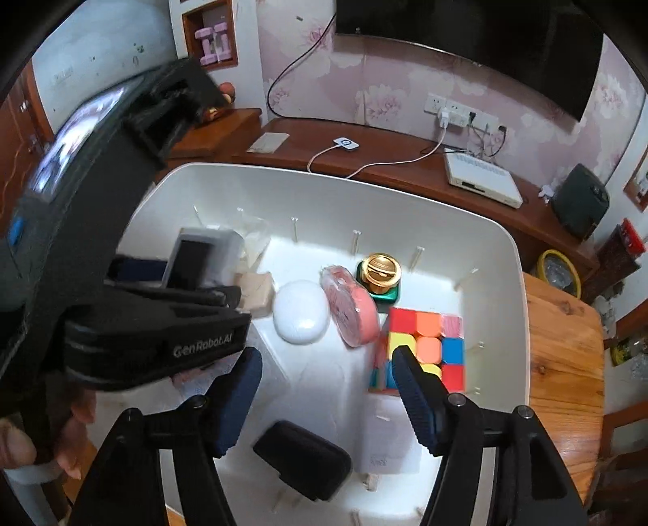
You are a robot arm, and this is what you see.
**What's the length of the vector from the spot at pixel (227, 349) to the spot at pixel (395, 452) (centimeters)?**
Roughly 12.6 centimeters in a straight line.

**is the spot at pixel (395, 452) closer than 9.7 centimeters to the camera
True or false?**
False

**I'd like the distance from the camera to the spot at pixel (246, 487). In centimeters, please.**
It's roughly 13.6 centimeters from the lens.

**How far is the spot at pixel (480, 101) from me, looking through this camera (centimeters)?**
About 66.2 centimeters.

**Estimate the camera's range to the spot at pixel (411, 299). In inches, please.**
Close to 8.7 inches.

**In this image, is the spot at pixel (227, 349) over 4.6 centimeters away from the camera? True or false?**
True

